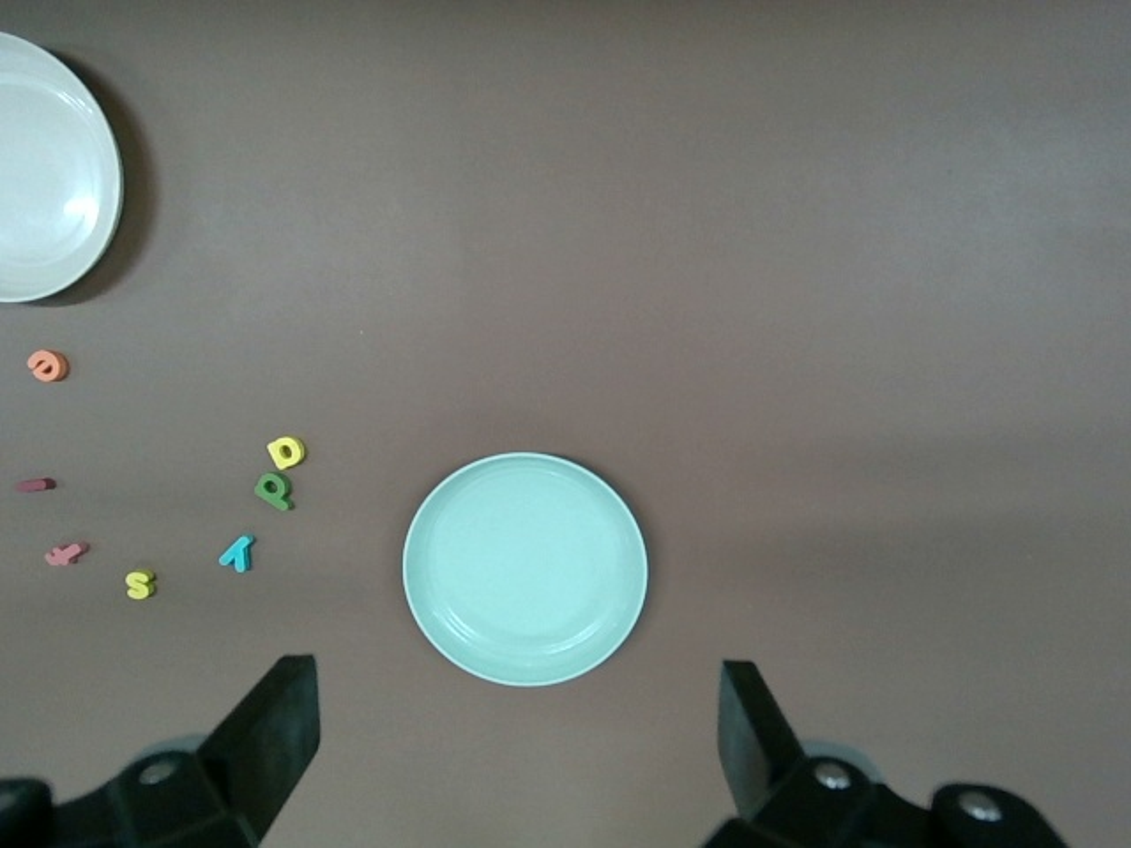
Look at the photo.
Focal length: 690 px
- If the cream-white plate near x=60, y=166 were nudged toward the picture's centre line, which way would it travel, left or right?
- right
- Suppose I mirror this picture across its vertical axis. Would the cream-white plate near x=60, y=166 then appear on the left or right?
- right
